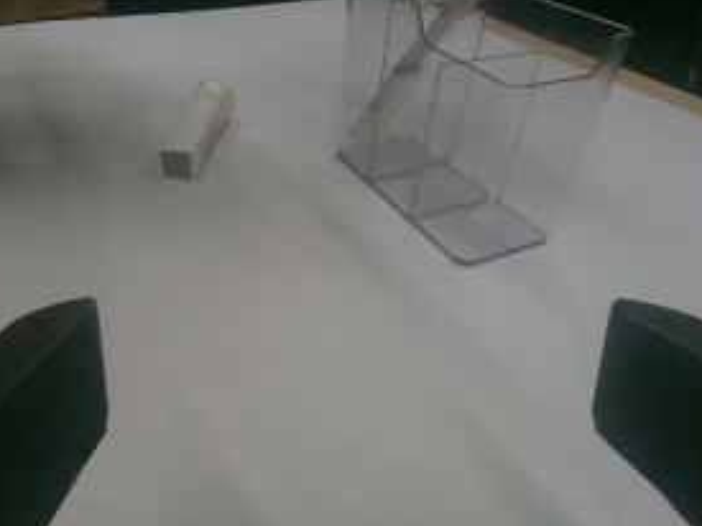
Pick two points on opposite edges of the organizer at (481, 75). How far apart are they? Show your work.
Physical size ~ 13.0 cm
Edges: (342, 76), (581, 158)
Size in the image = sqrt((581 - 342)**2 + (158 - 76)**2) = 253 px
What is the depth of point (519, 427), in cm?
19.5
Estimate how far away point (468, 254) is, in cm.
26.7
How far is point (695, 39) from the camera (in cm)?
170.3
